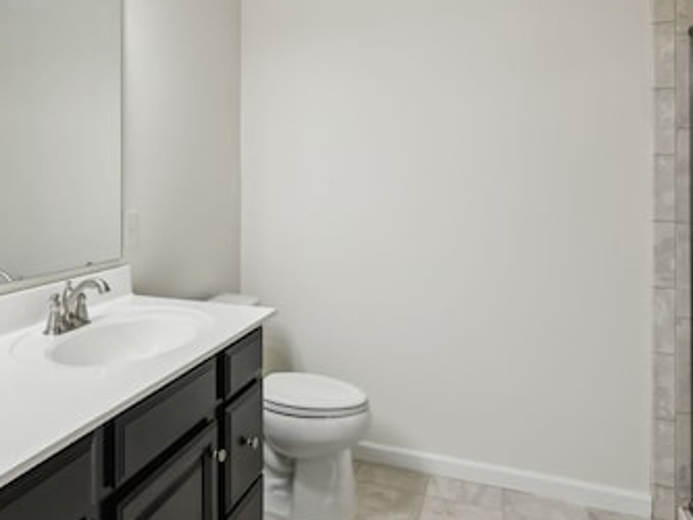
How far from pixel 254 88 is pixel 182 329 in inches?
53.9

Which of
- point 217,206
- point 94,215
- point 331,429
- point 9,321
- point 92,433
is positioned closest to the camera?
point 92,433

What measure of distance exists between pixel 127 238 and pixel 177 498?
0.92 m

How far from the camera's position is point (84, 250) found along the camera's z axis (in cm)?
162

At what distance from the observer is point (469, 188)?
7.59 ft

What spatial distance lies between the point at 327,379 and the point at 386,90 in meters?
1.23

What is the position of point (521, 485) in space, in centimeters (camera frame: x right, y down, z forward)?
(67, 88, 245)

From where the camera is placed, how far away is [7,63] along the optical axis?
131cm

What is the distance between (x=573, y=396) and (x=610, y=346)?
24cm

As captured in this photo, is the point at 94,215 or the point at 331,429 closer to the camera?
the point at 94,215

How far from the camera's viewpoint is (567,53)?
2.16 m

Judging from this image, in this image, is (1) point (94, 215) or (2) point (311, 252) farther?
(2) point (311, 252)

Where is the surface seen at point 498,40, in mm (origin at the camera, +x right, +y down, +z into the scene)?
(597, -890, 2203)

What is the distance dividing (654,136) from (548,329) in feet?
2.71

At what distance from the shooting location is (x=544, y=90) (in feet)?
7.20

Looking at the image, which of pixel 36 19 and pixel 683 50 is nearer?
pixel 36 19

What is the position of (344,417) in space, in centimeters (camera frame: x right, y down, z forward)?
(-2, 53, 202)

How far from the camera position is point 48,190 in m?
1.47

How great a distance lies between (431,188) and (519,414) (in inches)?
38.4

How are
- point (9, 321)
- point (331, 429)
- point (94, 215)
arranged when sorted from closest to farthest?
point (9, 321) < point (94, 215) < point (331, 429)

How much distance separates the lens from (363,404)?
2079mm

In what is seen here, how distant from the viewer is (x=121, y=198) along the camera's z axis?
1.74 m

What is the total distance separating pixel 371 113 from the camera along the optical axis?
7.75 ft
